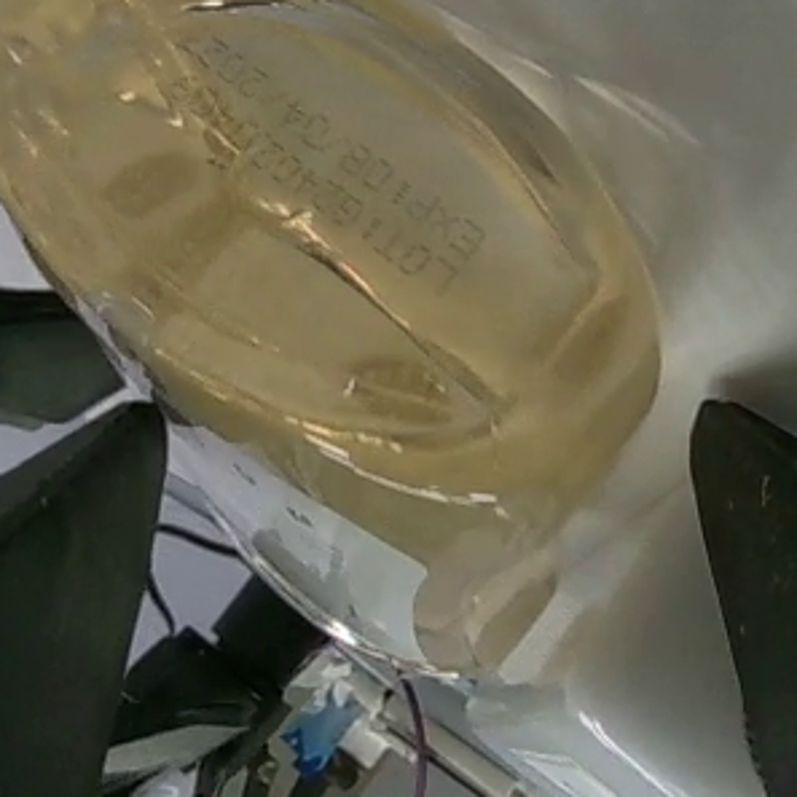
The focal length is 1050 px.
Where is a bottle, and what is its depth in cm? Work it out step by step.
Location: (312, 218)
Edge pixels: (167, 404), (495, 68)
Apparent span = sqrt((495 - 167)^2 + (404 - 68)^2) = 470 px
True span ≈ 4.9 cm
Distance from the camera = focal length * true span / apparent span = 1050 * 4.9 / 470 = 10.9 cm
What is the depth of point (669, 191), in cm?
11.8
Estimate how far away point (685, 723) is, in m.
0.144
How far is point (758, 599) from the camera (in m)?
0.116
